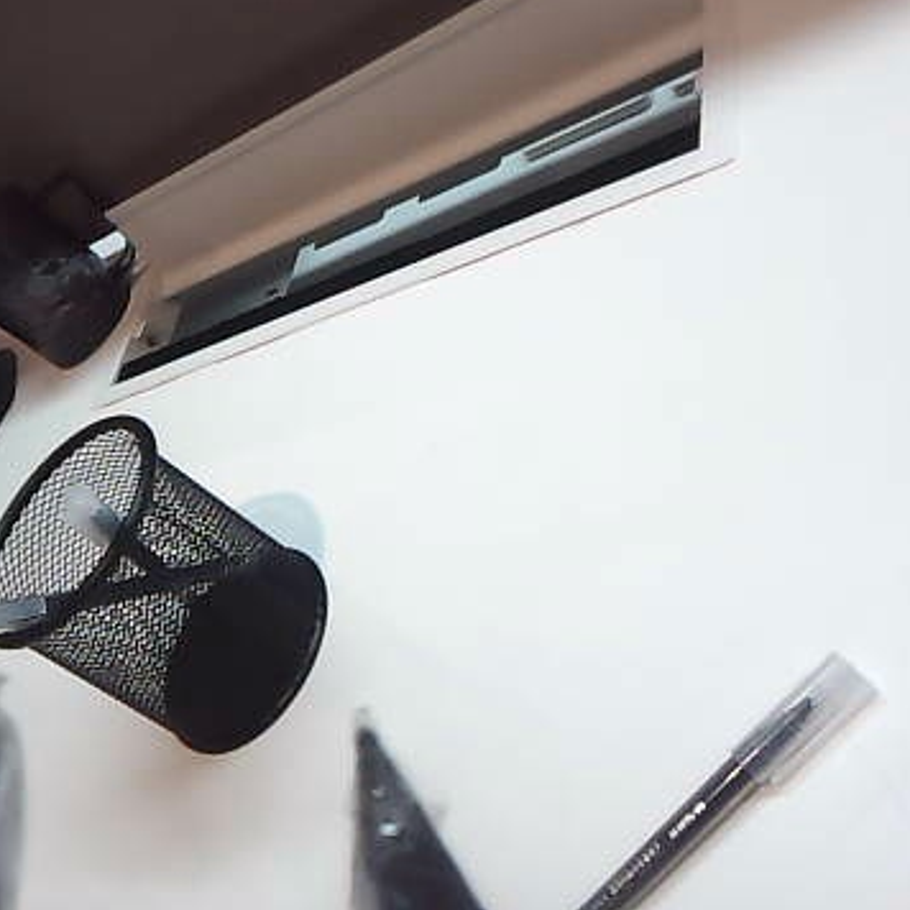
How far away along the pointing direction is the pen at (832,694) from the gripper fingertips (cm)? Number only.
13.6

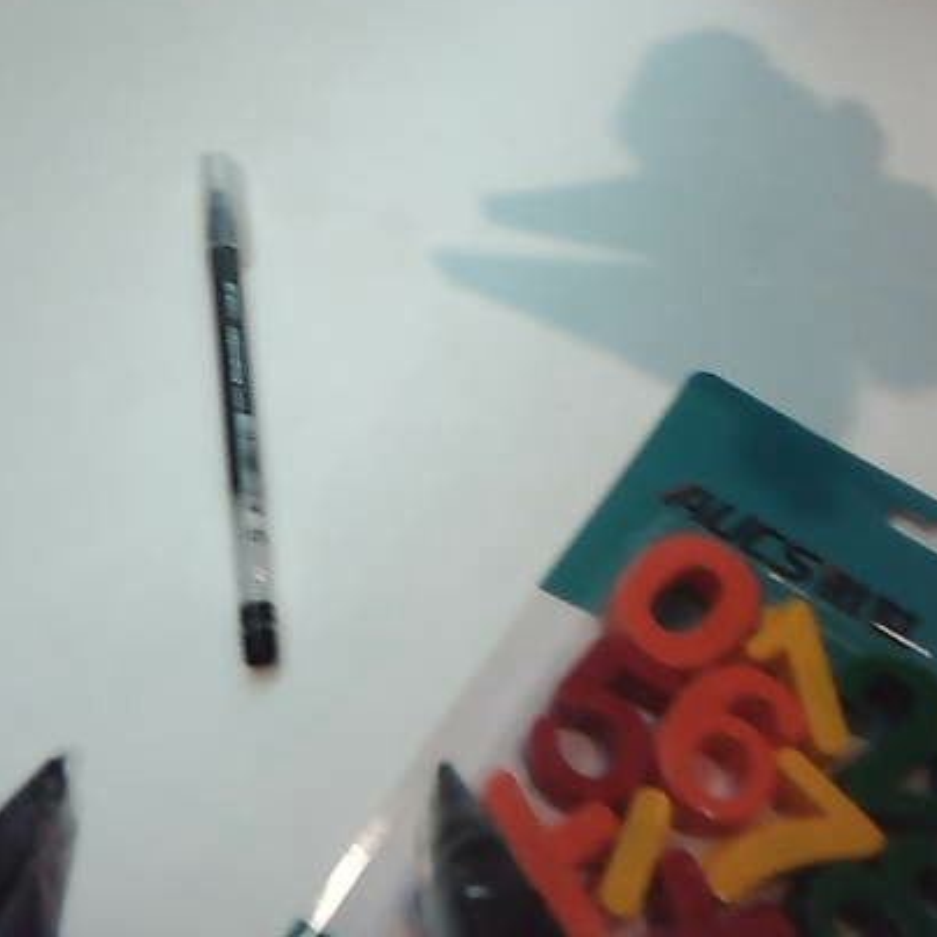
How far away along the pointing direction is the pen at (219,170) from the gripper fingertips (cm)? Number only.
23.1

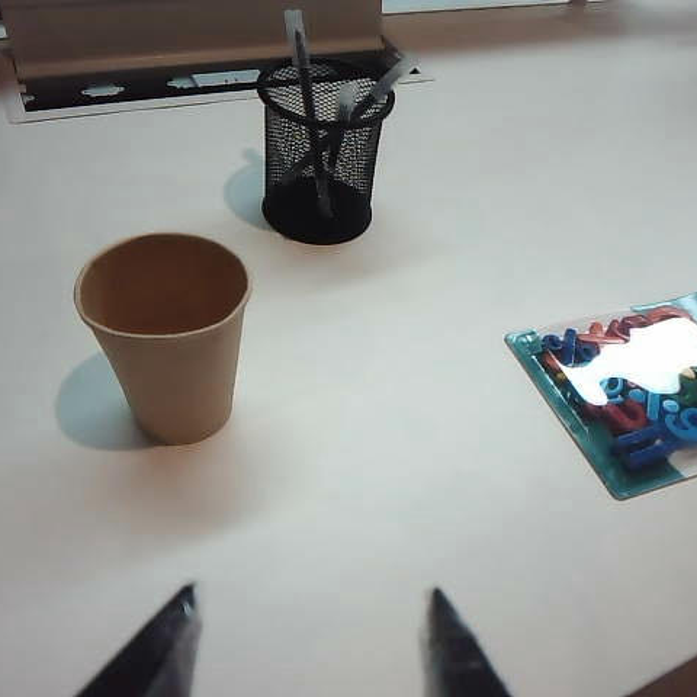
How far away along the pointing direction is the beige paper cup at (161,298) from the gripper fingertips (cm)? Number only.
25.0

